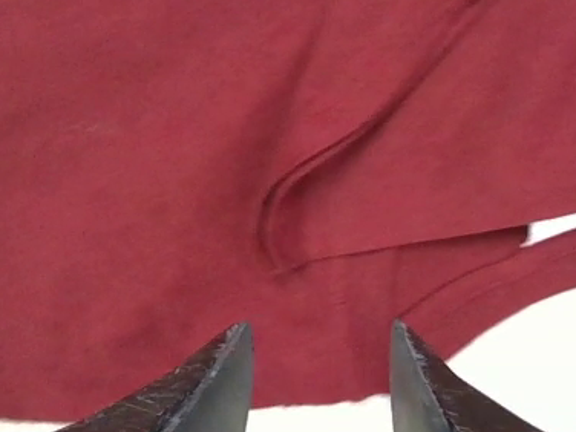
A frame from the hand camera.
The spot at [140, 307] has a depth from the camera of 22.3 cm.
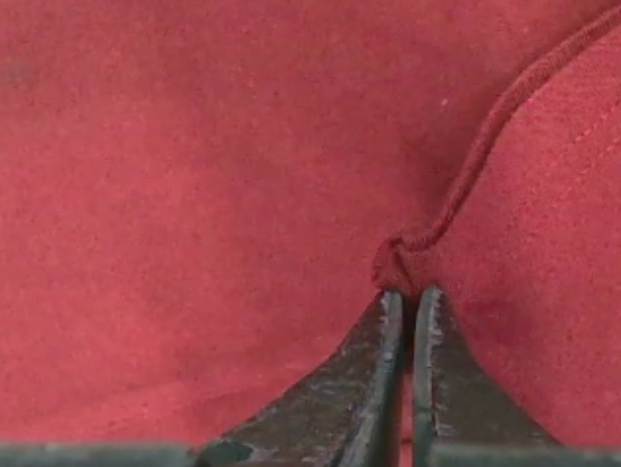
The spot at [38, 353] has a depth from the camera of 20.1 cm.
